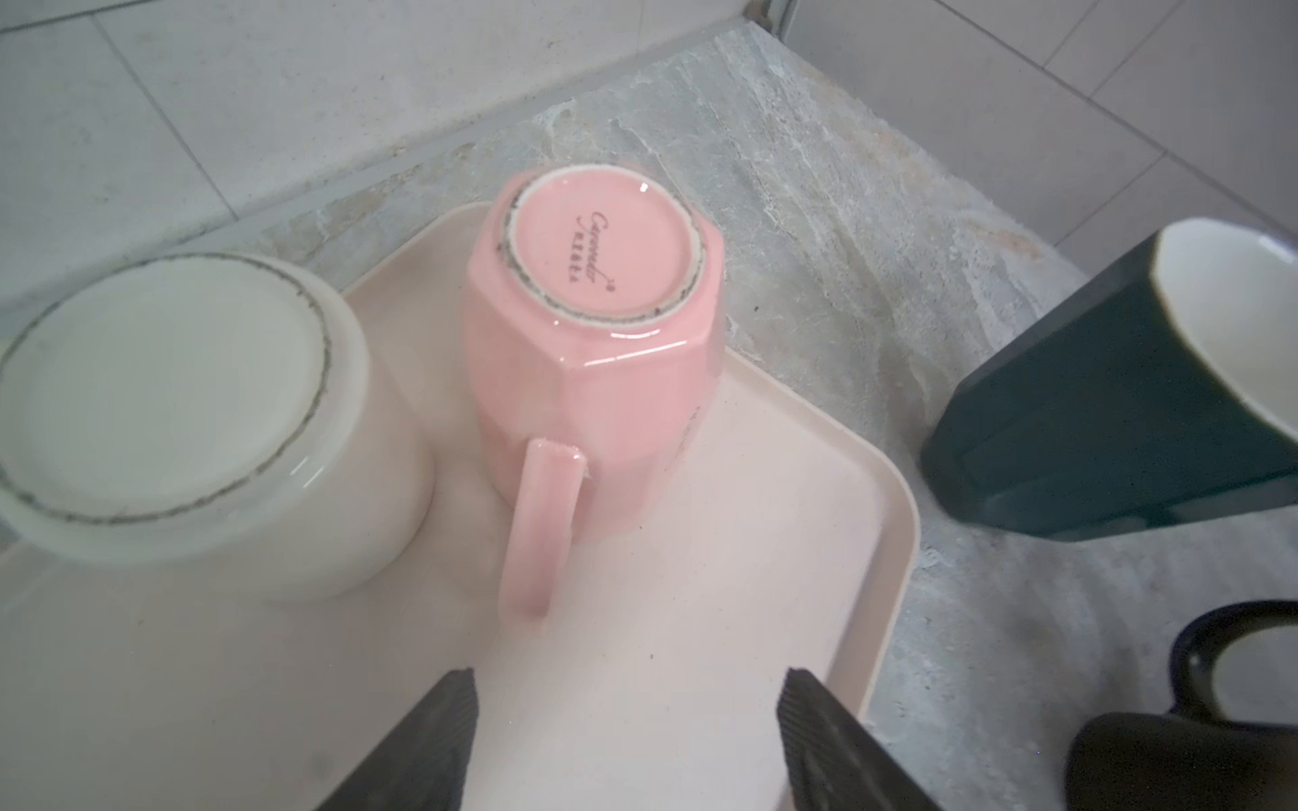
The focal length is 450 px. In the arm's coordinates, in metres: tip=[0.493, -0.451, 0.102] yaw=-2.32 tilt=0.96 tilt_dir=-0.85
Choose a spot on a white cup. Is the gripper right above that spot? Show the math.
White cup: pixel (213, 443)
Going straight down, the gripper lands at: (599, 682)
Error right in the image ≈ -0.094 m
Error up in the image ≈ 0.044 m
Image right, in the arm's axes = (cos(yaw), sin(yaw)) = (cos(-2.32), sin(-2.32)) = (-0.681, -0.732)
Image up, in the arm's axes = (-sin(yaw), cos(yaw)) = (0.732, -0.681)
Move = error right × image right + error up × image up = -0.094 × (-0.681, -0.732) + 0.044 × (0.732, -0.681) = (0.096, 0.039) m
Target = tip + move = (0.493, -0.451) + (0.096, 0.039) = (0.589, -0.412) m
Length of the move = √(0.096² + 0.039²) = 0.104 m
Lined up (within 0.02 m)? 0.104 ≥ 0.02, so no
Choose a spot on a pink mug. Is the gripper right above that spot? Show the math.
Pink mug: pixel (592, 291)
Going straight down, the gripper lands at: (599, 682)
Error right in the image ≈ -0.012 m
Error up in the image ≈ 0.070 m
Image right, in the arm's axes = (cos(yaw), sin(yaw)) = (cos(-2.32), sin(-2.32)) = (-0.681, -0.732)
Image up, in the arm's axes = (-sin(yaw), cos(yaw)) = (0.732, -0.681)
Move = error right × image right + error up × image up = -0.012 × (-0.681, -0.732) + 0.070 × (0.732, -0.681) = (0.059, -0.039) m
Target = tip + move = (0.493, -0.451) + (0.059, -0.039) = (0.552, -0.490) m
Length of the move = √(0.059² + (-0.039)²) = 0.071 m
Lined up (within 0.02 m)? 0.071 ≥ 0.02, so no
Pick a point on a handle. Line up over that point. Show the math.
Handle: pixel (551, 463)
Going straight down, the gripper lands at: (599, 682)
Error right in the image ≈ -0.020 m
Error up in the image ≈ 0.045 m
Image right, in the arm's axes = (cos(yaw), sin(yaw)) = (cos(-2.32), sin(-2.32)) = (-0.681, -0.732)
Image up, in the arm's axes = (-sin(yaw), cos(yaw)) = (0.732, -0.681)
Move = error right × image right + error up × image up = -0.020 × (-0.681, -0.732) + 0.045 × (0.732, -0.681) = (0.047, -0.016) m
Target = tip + move = (0.493, -0.451) + (0.047, -0.016) = (0.540, -0.467) m
Length of the move = √(0.047² + (-0.016)²) = 0.050 m
Lined up before the move (within 0.02 m)? 0.050 ≥ 0.02, so no
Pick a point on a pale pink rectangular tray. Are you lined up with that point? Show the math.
Pale pink rectangular tray: pixel (178, 697)
Going straight down, the gripper lands at: (599, 682)
Error right in the image ≈ -0.135 m
Error up in the image ≈ -0.004 m
Image right, in the arm's axes = (cos(yaw), sin(yaw)) = (cos(-2.32), sin(-2.32)) = (-0.681, -0.732)
Image up, in the arm's axes = (-sin(yaw), cos(yaw)) = (0.732, -0.681)
Move = error right × image right + error up × image up = -0.135 × (-0.681, -0.732) + (-0.004) × (0.732, -0.681) = (0.089, 0.102) m
Target = tip + move = (0.493, -0.451) + (0.089, 0.102) = (0.582, -0.349) m
Length of the move = √(0.089² + 0.102²) = 0.135 m
Lined up (within 0.02 m)? 0.135 ≥ 0.02, so no
